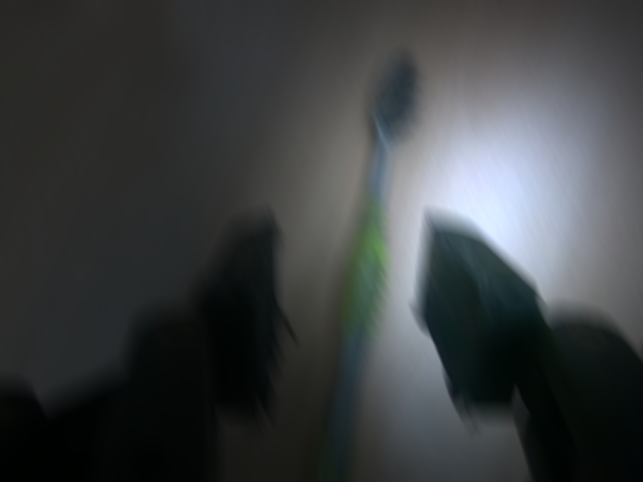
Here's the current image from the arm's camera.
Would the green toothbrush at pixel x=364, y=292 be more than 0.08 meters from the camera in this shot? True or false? True
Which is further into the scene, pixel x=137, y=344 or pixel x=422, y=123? pixel x=422, y=123
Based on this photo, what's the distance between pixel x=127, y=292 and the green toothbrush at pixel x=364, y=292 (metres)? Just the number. 0.086
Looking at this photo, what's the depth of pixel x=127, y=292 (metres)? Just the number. 0.158
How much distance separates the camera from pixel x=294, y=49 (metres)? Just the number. 0.174
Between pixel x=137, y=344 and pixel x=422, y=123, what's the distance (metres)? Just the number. 0.139
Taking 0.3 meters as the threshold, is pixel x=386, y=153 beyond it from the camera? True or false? False
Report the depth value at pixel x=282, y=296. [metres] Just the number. 0.160
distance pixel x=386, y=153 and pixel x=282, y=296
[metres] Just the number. 0.066
